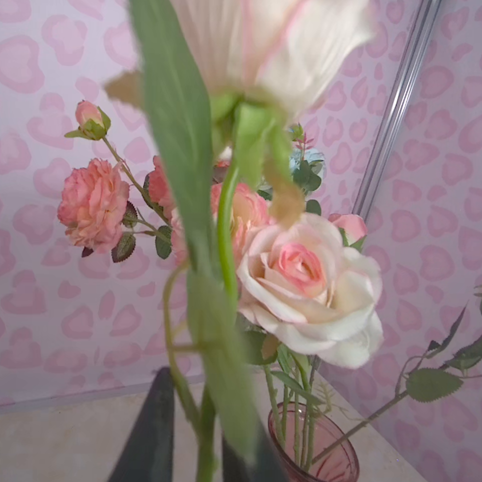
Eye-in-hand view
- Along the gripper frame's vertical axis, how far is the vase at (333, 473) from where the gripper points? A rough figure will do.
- 13 inches down
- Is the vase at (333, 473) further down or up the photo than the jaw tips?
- down
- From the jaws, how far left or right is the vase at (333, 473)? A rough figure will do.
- 6 inches to the right
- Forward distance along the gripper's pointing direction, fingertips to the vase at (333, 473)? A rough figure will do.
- 5 inches
